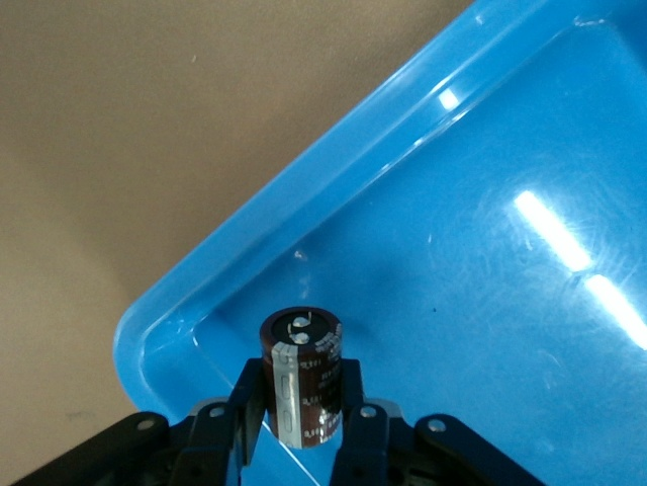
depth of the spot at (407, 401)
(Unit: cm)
Looking through the camera, the spot at (407, 401) is about 18.3 cm away.
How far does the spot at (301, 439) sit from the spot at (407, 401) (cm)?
Between the spot at (407, 401) and the spot at (301, 439), the distance is 6.4 cm.
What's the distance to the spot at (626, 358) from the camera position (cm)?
From the viewpoint of this photo, the spot at (626, 358) is 16.0 cm away.
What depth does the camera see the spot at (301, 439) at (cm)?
Along the camera's viewing axis, the spot at (301, 439) is 13.9 cm out.
